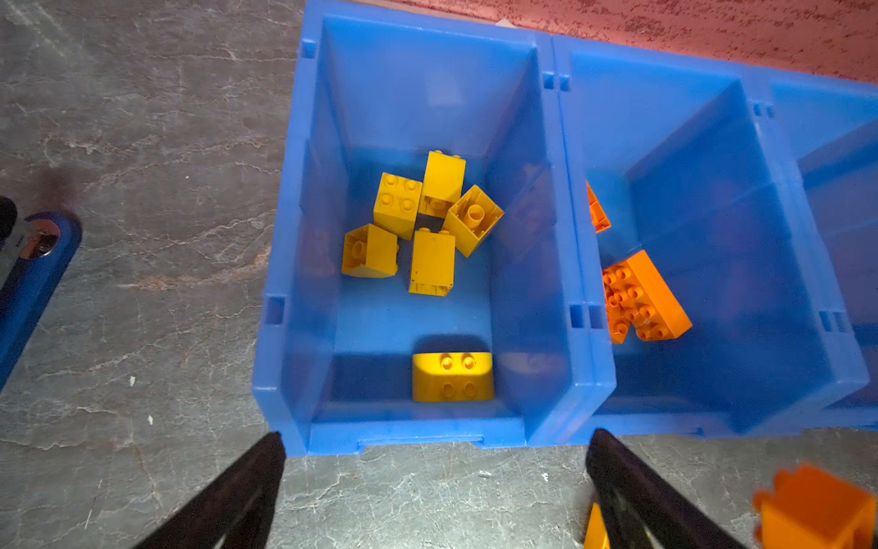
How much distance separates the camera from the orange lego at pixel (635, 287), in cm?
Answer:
It's roughly 23.7 centimeters from the lens.
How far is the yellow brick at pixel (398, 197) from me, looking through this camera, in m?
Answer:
Maybe 0.233 meters.
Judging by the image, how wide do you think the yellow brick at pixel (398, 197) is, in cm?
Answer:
3.1 centimeters or so.
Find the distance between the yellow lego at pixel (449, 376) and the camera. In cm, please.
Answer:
It's roughly 22.3 centimeters from the lens.
